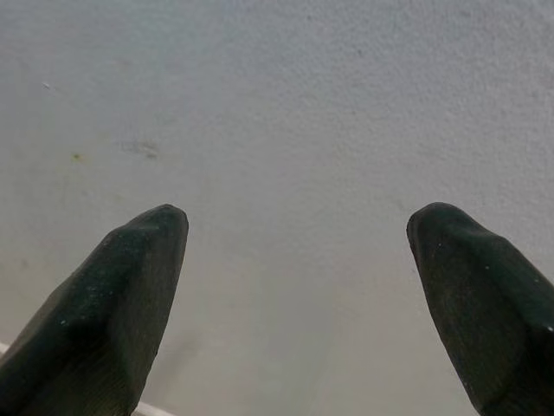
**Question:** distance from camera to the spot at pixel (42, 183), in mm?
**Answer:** 329 mm

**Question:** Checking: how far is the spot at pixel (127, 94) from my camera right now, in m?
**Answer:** 0.240 m

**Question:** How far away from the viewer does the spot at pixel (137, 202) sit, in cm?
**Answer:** 30.2 cm

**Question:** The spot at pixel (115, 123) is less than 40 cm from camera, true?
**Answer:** yes

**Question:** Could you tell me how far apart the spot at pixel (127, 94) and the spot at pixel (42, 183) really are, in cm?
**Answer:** 15.9 cm

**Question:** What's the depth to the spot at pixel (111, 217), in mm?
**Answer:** 326 mm

